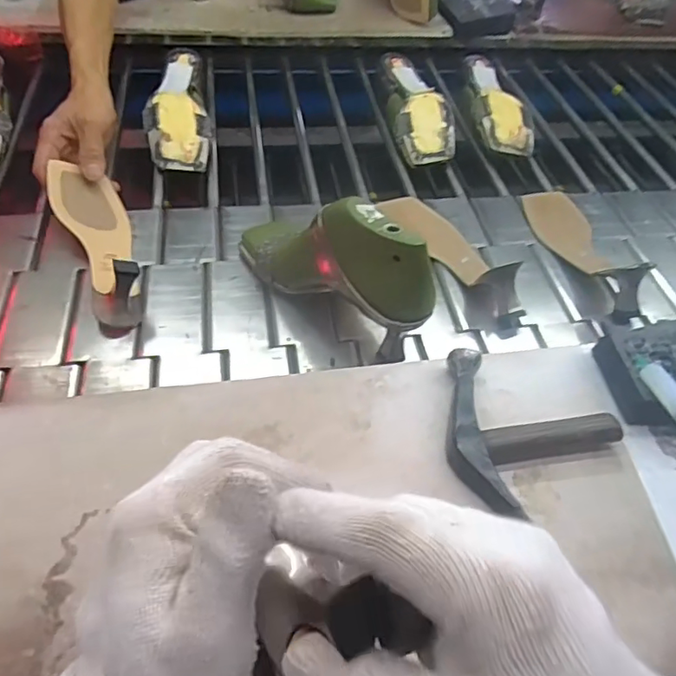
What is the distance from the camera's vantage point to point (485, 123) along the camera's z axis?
30.70 inches

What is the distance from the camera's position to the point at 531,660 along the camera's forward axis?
0.174m

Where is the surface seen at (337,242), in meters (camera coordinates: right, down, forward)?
(0.000, -0.083, 0.483)

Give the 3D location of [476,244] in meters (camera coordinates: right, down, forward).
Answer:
(0.167, -0.112, 0.674)

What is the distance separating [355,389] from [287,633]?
239 mm

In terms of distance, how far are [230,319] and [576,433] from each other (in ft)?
1.089

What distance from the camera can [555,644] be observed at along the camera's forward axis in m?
0.176

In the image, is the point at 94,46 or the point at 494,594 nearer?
the point at 494,594

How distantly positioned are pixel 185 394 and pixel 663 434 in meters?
0.378

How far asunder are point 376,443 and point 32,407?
25.8 centimetres

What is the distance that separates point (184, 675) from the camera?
20.6 centimetres

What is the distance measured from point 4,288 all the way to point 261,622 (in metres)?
0.484

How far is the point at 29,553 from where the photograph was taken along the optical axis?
355mm

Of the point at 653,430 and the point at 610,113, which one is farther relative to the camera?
the point at 610,113

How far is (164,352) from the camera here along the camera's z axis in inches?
20.83

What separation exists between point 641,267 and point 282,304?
1.197ft

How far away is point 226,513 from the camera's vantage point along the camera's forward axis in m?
0.206

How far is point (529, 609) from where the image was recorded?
0.582 feet

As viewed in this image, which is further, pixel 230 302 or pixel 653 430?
pixel 230 302

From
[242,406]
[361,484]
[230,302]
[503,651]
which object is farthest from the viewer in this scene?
[230,302]

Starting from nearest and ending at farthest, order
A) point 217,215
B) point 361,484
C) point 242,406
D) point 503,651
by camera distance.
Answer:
1. point 503,651
2. point 361,484
3. point 242,406
4. point 217,215

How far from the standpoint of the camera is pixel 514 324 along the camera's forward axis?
0.589 meters

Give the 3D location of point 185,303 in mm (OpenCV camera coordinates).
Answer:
(-155, -35, 569)
